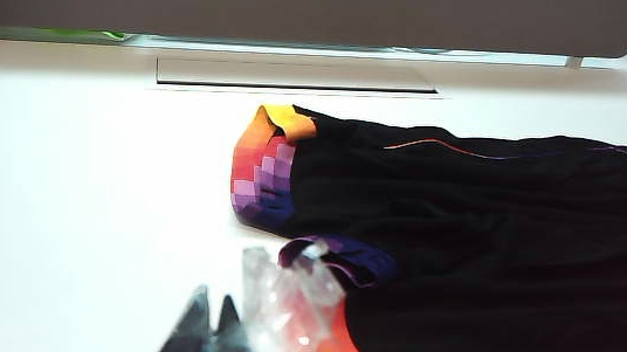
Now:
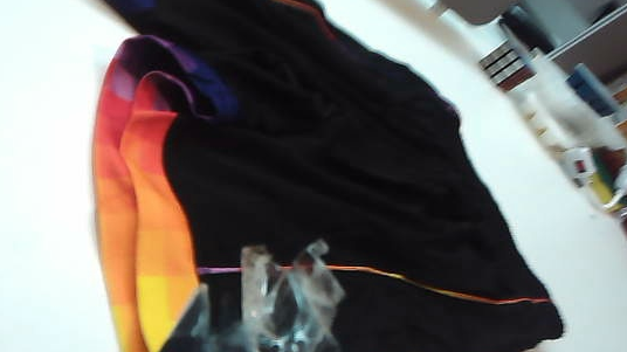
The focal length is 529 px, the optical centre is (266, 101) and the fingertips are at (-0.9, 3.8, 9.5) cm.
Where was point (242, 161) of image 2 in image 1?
[425, 310]
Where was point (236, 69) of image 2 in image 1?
[381, 229]
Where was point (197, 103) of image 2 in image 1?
[355, 276]
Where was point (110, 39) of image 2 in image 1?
[271, 255]
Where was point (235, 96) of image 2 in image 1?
[389, 254]
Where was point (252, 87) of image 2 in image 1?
[402, 237]
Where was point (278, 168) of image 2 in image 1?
[463, 301]
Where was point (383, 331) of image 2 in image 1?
out of view
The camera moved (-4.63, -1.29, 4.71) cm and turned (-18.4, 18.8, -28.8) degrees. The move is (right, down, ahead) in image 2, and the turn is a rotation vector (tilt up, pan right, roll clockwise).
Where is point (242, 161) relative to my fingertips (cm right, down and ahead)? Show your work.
Match in image 1: (425, 310)
Lens distortion: small
Corrected for the turn = (425, 310) rotated by (18.4, -18.8, 28.8) degrees = (179, 137)
Disparity in x = 179 - 242 = -63 px
Pixels from centre = 179 - 266 = -87 px
Depth = (focal length * move right - pixels from centre * move ahead) / disparity = (529 * (-4.63) - (-87) * 4.71) / (-63) = (-2449.27 - (-409.77)) / (-63) = -2039.5 / (-63) = 32.4 cm
Right of the camera = (x - centre x) * depth / focal length = (242 - 266) * 32.4 / 529 = -1.5 cm
Down from the camera = (y - centre y) * depth / focal length = (161 - 101) * 32.4 / 529 = 3.7 cm
Offset = (right, down, depth) - fingertips = (-1.5, 3.7, 32.4) - (-0.9, 3.8, 9.5) = (-0.6, -0.1, 22.9) cm
Would the fingertips close on that exact spot? no
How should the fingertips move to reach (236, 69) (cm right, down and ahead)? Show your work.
Match in image 1: (381, 229)
Lens distortion: small
Corrected for the turn = (381, 229) rotated by (18.4, -18.8, 28.8) degrees = (179, 57)
Disparity in x = 179 - 236 = -57 px
Pixels from centre = 179 - 266 = -87 px
Depth = (focal length * move right - pixels from centre * move ahead) / disparity = (529 * (-4.63) - (-87) * 4.71) / (-57) = (-2449.27 - (-409.77)) / (-57) = -2039.5 / (-57) = 35.8 cm
Right of the camera = (x - centre x) * depth / focal length = (236 - 266) * 35.8 / 529 = -2.0 cm
Down from the camera = (y - centre y) * depth / focal length = (69 - 101) * 35.8 / 529 = -2.2 cm
Offset = (right, down, depth) - fingertips = (-2.0, -2.2, 35.8) - (-0.9, 3.8, 9.5) = (-1.1, -6.0, 26.3) cm
Would the fingertips close on that exact spot? no
